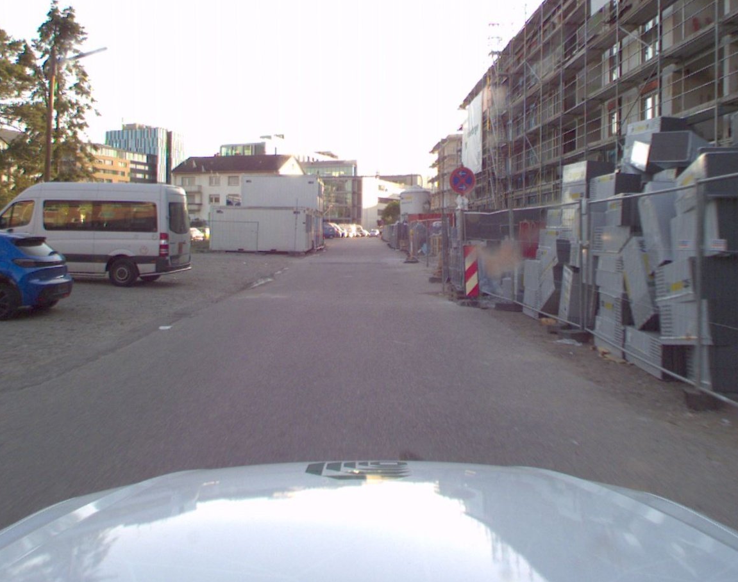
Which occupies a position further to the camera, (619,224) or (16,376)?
(619,224)

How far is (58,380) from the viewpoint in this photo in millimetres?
6589

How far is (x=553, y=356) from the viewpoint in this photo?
7.79 m

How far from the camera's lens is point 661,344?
6.59 metres

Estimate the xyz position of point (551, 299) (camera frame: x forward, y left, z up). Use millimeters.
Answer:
(10520, -3015, -112)

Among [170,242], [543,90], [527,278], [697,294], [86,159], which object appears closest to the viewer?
[697,294]

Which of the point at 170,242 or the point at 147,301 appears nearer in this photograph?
the point at 147,301

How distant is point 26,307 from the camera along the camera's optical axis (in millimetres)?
9927

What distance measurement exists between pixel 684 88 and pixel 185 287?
1672cm

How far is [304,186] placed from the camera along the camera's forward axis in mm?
48182

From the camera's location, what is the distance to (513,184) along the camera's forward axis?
134ft

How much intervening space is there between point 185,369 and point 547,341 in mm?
4849

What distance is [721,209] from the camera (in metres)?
5.60

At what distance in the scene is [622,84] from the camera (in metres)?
21.8

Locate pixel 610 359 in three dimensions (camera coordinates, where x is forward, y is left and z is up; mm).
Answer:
(7694, -2876, -777)

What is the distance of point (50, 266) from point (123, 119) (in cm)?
1807

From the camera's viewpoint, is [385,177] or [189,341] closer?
[189,341]

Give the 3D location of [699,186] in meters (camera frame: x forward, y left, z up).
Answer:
(5.50, -2.89, 0.93)

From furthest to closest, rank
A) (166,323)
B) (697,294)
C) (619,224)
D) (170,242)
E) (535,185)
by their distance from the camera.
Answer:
(535,185)
(170,242)
(166,323)
(619,224)
(697,294)

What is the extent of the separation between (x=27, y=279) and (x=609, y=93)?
21.0m

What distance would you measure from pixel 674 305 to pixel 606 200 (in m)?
2.69

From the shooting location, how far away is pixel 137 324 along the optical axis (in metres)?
10.3

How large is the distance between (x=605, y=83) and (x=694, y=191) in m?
22.4
